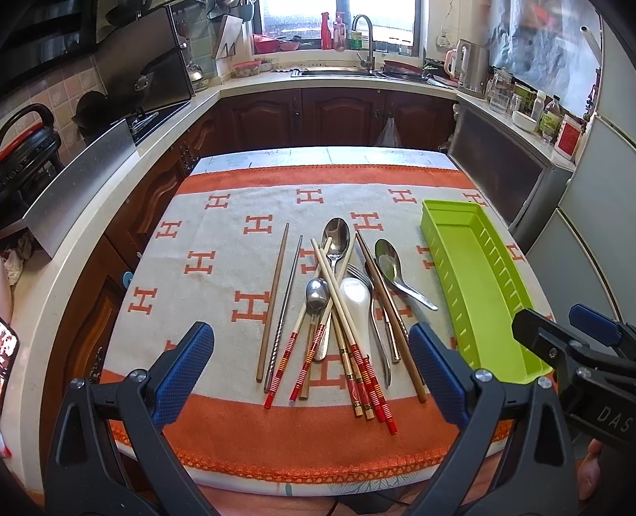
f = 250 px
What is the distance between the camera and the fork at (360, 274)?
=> about 13 inches
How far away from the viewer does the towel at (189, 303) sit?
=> about 12 inches
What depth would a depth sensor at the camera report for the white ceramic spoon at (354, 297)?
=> about 11 inches
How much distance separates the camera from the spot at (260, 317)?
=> about 11 inches
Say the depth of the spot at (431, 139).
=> about 40 inches
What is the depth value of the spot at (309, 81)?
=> about 32 inches
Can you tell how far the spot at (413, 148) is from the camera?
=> about 42 inches
